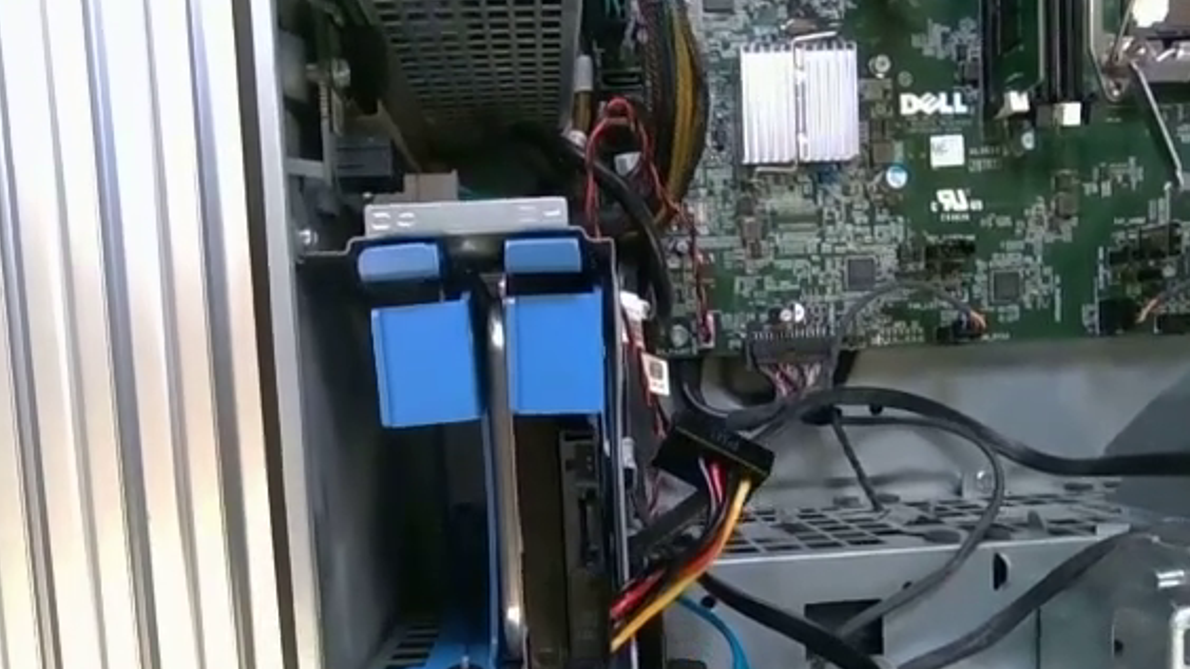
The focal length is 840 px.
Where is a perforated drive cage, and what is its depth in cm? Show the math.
Pixel: (477, 13)
Endpoints: (383, 33), (577, 32)
Span in the image = sqrt((577 - 383)^2 + (33 - 32)^2) = 194 px
Physical span ≈ 4.9 cm
Distance from the camera = focal length * physical span / span in the image = 840 * 4.9 / 194 = 21.2 cm
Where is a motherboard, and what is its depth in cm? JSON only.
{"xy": [1060, 201], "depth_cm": 32.0}
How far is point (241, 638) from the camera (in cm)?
34.4
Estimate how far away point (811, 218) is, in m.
0.32
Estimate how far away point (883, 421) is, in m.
0.34
